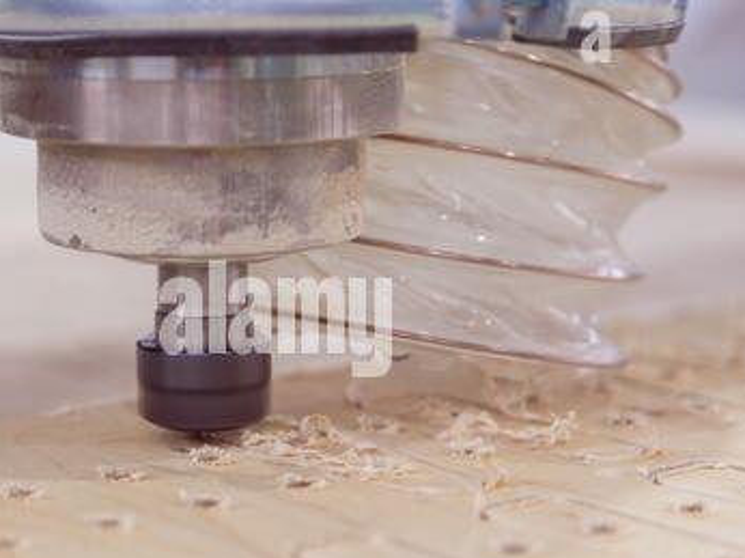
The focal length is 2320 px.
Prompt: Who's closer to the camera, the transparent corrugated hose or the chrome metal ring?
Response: chrome metal ring

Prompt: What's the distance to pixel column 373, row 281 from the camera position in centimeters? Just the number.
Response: 76.6

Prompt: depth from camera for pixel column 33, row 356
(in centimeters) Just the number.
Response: 95.1

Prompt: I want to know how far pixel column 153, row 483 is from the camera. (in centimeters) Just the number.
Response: 70.5

